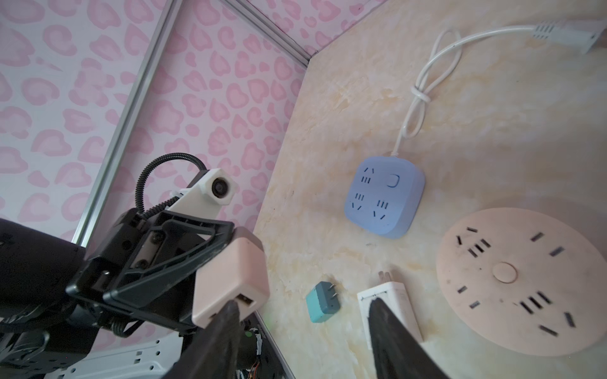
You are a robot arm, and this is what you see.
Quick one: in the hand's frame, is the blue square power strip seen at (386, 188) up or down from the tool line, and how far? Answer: down 3.4 centimeters
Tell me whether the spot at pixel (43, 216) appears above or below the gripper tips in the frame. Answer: above
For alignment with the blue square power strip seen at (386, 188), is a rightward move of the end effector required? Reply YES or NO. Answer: YES
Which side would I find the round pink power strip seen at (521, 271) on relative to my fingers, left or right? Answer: right
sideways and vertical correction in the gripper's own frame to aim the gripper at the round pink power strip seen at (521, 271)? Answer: right 16.6 centimeters and down 3.5 centimeters
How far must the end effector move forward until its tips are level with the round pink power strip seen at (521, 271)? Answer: 5.7 centimeters
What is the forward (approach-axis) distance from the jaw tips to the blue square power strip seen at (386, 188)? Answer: 18.9 centimeters
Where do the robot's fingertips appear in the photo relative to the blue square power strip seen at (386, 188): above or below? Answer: below
